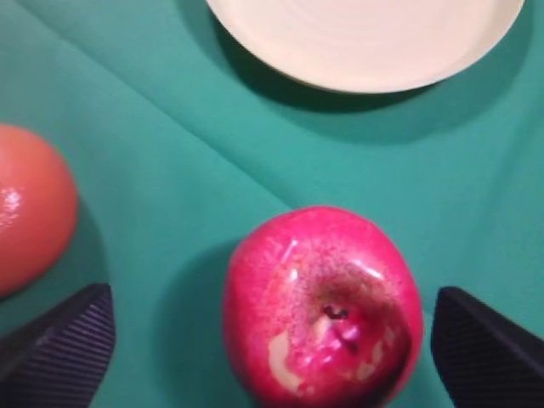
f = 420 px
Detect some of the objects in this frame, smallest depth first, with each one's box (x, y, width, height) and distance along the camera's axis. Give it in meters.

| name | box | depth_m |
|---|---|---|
| pink apple | [224, 207, 199, 201] | 0.137 |
| red tomato | [0, 125, 78, 171] | 0.167 |
| white plate | [207, 0, 317, 93] | 0.228 |

